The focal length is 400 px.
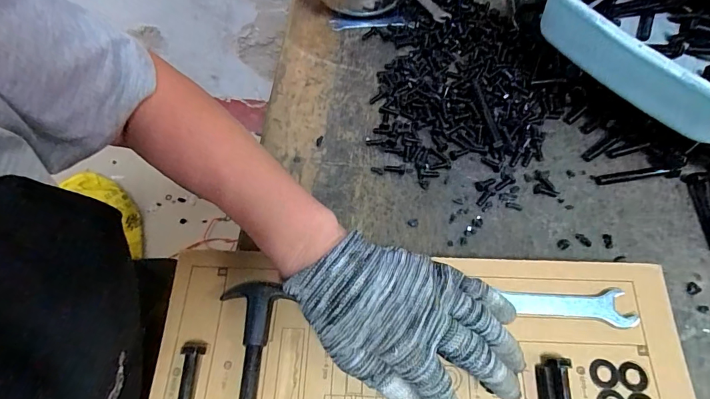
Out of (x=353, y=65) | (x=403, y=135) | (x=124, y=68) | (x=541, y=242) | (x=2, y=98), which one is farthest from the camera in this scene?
(x=353, y=65)

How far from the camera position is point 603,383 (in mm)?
284

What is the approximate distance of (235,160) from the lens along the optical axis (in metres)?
0.290

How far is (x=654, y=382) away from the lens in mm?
285

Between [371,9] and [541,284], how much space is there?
0.352m

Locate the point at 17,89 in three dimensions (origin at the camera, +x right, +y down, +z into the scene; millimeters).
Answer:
(-186, -61, 226)

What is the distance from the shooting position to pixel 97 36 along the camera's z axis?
0.262 m

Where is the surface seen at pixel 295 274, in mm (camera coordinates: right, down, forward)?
(-38, 48, 261)

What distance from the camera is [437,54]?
45.5 centimetres

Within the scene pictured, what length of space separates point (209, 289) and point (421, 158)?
224 millimetres

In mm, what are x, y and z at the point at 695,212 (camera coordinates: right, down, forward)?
(324, 13, 376)

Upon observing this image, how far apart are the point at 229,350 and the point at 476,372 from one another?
0.172 meters

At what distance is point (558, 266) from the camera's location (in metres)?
0.318

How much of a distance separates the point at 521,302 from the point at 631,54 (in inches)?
8.77

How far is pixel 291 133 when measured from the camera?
1.366ft

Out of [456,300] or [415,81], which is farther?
[415,81]

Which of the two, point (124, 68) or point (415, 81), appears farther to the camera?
point (415, 81)

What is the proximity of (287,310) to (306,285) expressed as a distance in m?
0.059

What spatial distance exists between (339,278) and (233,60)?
91.0 cm

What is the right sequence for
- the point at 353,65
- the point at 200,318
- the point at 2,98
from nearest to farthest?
the point at 2,98, the point at 200,318, the point at 353,65

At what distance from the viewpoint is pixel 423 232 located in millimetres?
363

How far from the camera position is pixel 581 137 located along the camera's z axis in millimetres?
417

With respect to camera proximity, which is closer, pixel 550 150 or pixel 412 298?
pixel 412 298
